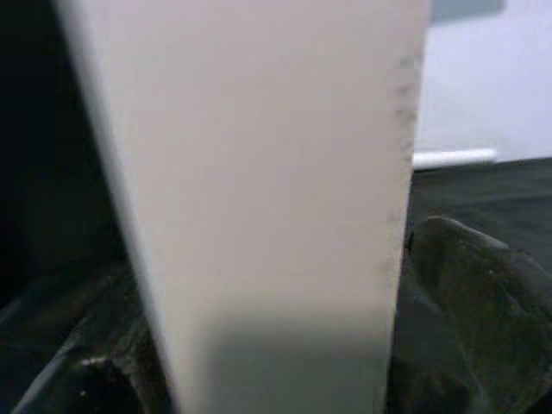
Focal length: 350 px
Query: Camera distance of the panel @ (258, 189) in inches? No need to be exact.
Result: 2 in
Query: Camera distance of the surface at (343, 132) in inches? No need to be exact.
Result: 2 in
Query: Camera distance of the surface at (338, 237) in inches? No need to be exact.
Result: 2 in
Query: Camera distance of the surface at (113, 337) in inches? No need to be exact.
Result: 2 in
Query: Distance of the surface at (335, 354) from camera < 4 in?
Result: yes
